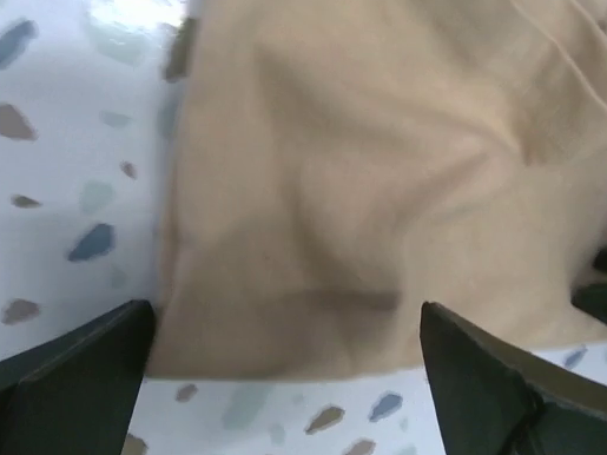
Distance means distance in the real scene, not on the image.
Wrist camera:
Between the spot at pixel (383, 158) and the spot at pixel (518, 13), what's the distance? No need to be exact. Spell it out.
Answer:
three inches
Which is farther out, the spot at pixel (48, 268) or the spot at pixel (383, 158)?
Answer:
the spot at pixel (383, 158)
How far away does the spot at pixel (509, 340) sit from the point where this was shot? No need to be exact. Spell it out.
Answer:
nine inches
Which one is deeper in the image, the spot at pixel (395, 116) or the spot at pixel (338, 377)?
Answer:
the spot at pixel (338, 377)
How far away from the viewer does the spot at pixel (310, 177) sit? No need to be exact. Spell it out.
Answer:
six inches
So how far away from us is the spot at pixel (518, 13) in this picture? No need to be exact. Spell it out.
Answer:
six inches
